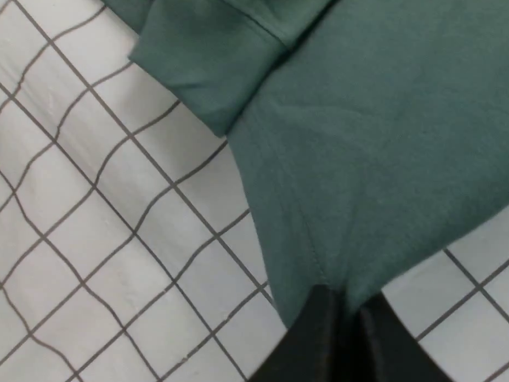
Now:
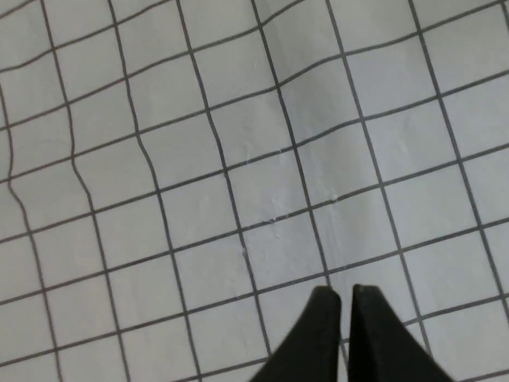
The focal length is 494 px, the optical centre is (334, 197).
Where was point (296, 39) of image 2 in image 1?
[129, 184]
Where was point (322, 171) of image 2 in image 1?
[207, 294]
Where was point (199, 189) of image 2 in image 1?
[107, 357]
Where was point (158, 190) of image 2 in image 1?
[72, 374]
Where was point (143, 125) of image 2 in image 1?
[34, 319]
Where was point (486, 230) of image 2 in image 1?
hidden
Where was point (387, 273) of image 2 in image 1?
hidden
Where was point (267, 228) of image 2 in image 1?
[182, 368]
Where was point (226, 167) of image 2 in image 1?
[122, 327]
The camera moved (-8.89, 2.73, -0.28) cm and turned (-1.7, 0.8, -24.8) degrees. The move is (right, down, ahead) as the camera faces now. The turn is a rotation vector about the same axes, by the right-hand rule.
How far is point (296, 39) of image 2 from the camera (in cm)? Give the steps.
In image 1: (129, 184)
Lens distortion: small
Without the rotation = (129, 184) rotated by (1.7, -0.8, 24.8) degrees = (148, 83)
Shift in x = 148 - 296 = -148 px
Pixels from centre = 148 - 334 = -186 px
Depth = (focal length · move right - pixels from centre · move ahead) / shift = (494 · (-8.89) - (-186) · (-0.28)) / (-148) = (-4391.66 - 52.08) / (-148) = -4443.74 / (-148) = 30.0 cm
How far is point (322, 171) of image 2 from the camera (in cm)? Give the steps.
In image 1: (207, 294)
Lens distortion: small
Without the rotation = (207, 294) rotated by (1.7, -0.8, 24.8) degrees = (174, 216)
Shift in x = 174 - 322 = -148 px
Pixels from centre = 174 - 334 = -160 px
Depth = (focal length · move right - pixels from centre · move ahead) / shift = (494 · (-8.89) - (-160) · (-0.28)) / (-148) = (-4391.66 - 44.8) / (-148) = -4436.46 / (-148) = 30.0 cm
